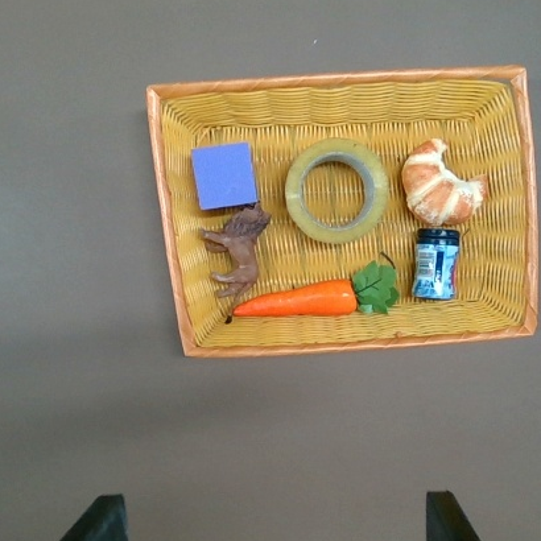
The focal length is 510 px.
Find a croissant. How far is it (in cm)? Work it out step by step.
Pixel: (442, 199)
Endpoints: (407, 160), (472, 214)
Size in the image = sqrt((472 - 407)^2 + (214 - 160)^2) = 85 px
True size ≈ 9.4 cm
Distance = focal length * true size / size in the image = 510 * 9.4 / 85 = 56.4 cm
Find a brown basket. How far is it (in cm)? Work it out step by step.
Pixel: (389, 111)
Endpoints: (164, 223), (534, 200)
Size in the image = sqrt((534 - 164)^2 + (223 - 200)^2) = 371 px
True size ≈ 39.5 cm
Distance = focal length * true size / size in the image = 510 * 39.5 / 371 = 54.3 cm
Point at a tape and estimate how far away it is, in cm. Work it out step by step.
Pixel: (342, 151)
Endpoints: (337, 139), (337, 243)
Size in the image = 243 - 139 = 104 px
True size ≈ 11.0 cm
Distance = focal length * true size / size in the image = 510 * 11.0 / 104 = 53.9 cm
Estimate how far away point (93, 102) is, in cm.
56.8
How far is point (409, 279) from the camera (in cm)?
61.4
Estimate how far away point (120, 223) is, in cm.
58.9
